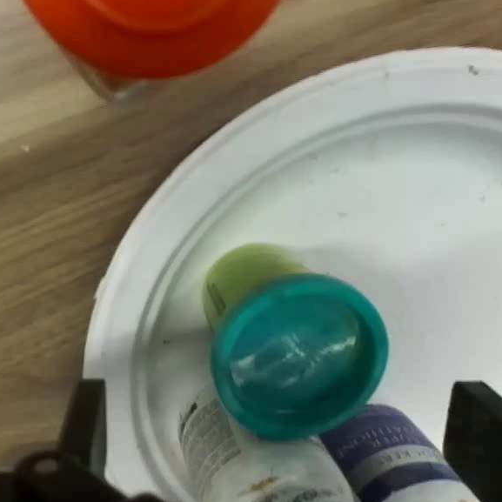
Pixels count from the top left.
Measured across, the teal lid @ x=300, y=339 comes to 4.9 centimeters.
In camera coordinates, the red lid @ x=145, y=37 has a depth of 9.5 centimeters.
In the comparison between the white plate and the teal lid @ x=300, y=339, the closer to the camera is the teal lid.
